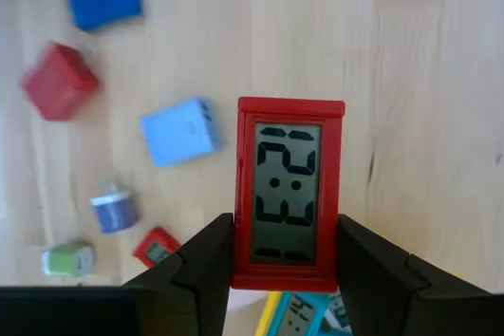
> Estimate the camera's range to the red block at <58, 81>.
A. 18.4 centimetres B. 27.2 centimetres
B
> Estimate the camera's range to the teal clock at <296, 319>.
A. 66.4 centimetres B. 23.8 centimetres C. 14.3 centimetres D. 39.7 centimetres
B
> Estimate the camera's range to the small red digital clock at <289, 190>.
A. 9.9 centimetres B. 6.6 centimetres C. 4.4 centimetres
A
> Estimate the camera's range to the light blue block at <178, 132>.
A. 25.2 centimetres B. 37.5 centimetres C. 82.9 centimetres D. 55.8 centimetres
A
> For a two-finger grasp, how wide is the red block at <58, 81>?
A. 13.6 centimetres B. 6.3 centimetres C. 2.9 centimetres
B
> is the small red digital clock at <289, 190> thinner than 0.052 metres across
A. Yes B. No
A
